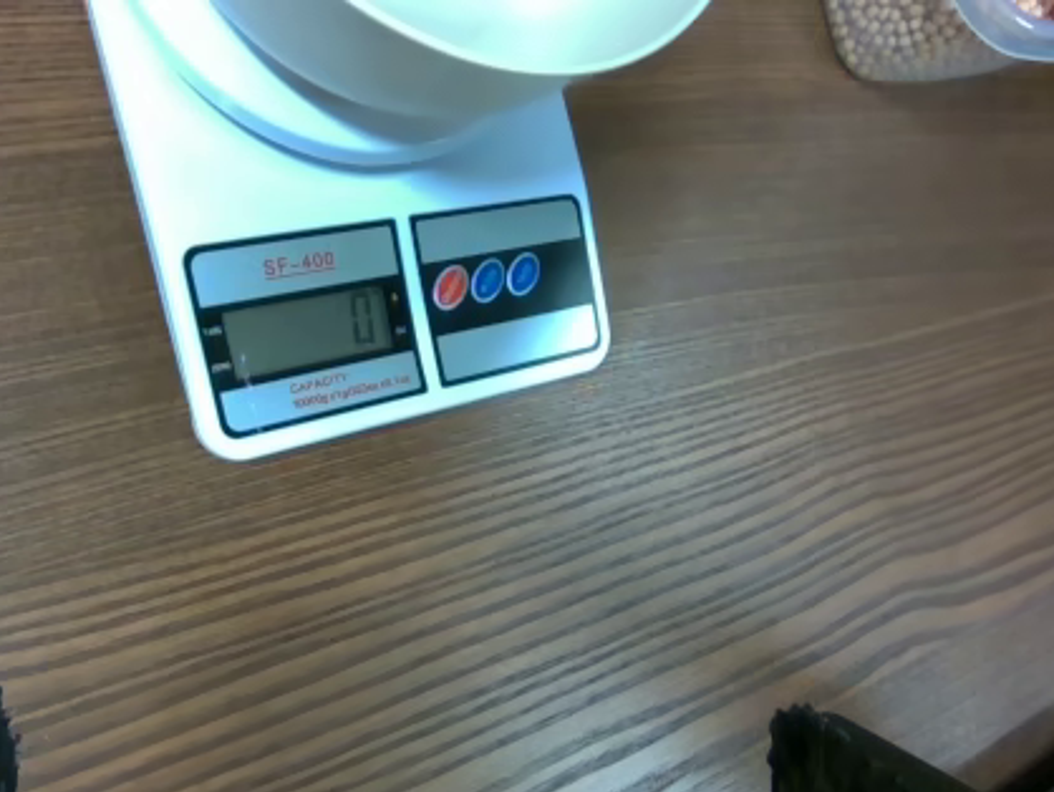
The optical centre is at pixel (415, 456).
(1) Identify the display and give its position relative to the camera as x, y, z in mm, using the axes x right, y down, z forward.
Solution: -36, -35, 242
